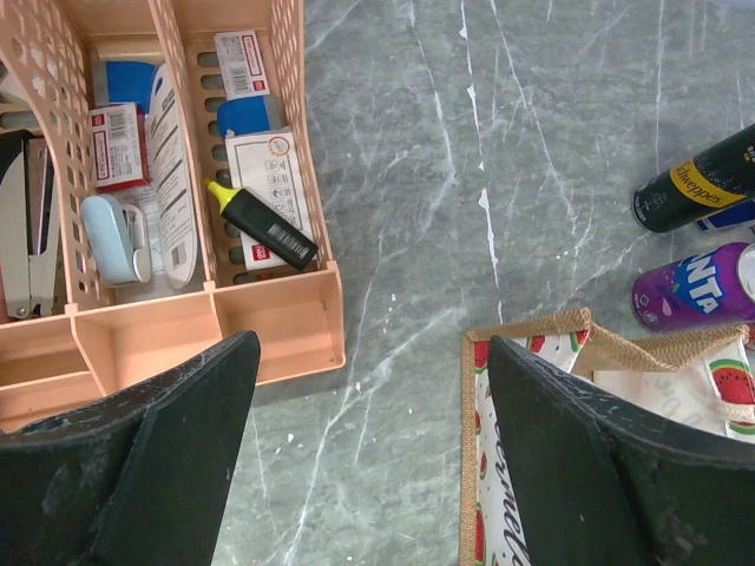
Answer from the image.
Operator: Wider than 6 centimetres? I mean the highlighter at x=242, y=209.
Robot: No.
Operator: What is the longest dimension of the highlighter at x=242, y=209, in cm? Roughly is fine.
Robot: around 10 centimetres
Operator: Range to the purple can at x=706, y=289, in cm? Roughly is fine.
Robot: I'd say 37 centimetres.
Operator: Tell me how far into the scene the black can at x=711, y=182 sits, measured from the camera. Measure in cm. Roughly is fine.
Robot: About 39 centimetres from the camera.
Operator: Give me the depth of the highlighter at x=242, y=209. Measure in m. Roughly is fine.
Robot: Roughly 0.34 metres from the viewpoint.
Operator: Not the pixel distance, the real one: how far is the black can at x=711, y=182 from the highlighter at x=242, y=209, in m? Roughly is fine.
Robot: About 0.39 metres.
